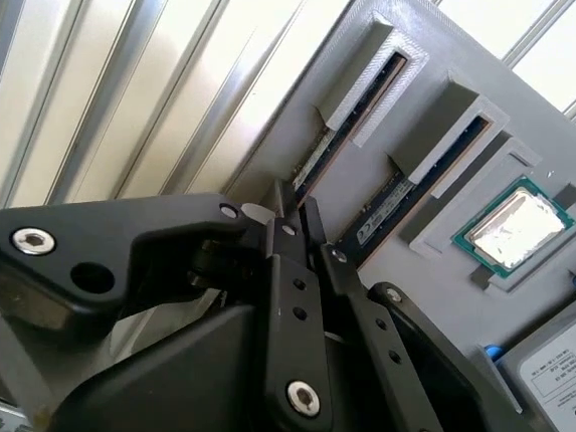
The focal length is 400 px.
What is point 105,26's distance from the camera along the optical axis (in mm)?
138

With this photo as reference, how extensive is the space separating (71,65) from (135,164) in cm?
4.3

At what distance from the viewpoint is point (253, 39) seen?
14.2cm

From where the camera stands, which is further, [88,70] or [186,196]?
[88,70]

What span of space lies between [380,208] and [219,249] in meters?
0.080

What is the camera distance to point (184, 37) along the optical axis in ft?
0.462

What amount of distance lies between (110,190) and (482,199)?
0.155 meters

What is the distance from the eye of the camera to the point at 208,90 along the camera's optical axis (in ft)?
0.492

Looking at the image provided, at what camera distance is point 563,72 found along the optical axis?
15.6 cm

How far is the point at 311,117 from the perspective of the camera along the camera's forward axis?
153 mm

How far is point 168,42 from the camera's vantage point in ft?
0.464

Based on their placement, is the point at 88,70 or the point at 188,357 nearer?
the point at 188,357

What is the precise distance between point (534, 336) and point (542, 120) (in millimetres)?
114

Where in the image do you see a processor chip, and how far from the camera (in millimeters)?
(512,230), 167 millimeters

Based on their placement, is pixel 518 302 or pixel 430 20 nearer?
pixel 430 20

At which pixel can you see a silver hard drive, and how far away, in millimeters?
(561, 380), 187 millimeters

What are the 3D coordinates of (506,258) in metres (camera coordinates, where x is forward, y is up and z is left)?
(0.175, -0.019, -0.095)

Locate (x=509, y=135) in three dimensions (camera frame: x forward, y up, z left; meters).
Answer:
(0.150, 0.030, -0.082)

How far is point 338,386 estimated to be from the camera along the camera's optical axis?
7.7 cm
